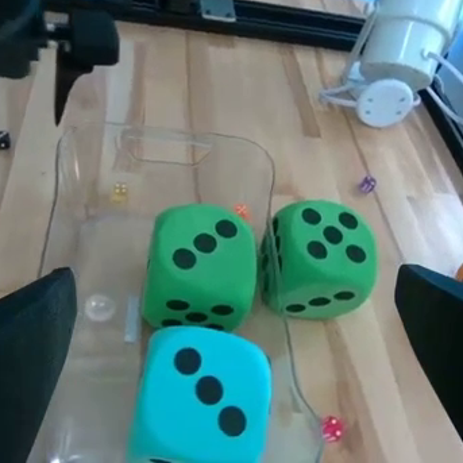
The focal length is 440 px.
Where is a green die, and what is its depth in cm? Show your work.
Pixel: (201, 269)
Endpoints: (149, 264), (256, 268)
Size in pixels = √((256 − 149)² + (268 − 264)²) = 107 px
Real size ≈ 7.6 cm
Depth = focal length × real size / size in pixels = 440 × 7.6 / 107 = 31.3 cm
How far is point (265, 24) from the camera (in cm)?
64.8
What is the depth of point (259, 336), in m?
0.379
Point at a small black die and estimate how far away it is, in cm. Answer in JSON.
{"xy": [0, 138], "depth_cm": 43.8}
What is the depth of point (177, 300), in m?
0.308
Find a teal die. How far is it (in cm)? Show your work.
Pixel: (204, 396)
Endpoints: (138, 394), (270, 394)
Size in pixels = 270 − 138 = 132 px
Real size ≈ 7.9 cm
Depth = focal length × real size / size in pixels = 440 × 7.9 / 132 = 26.3 cm
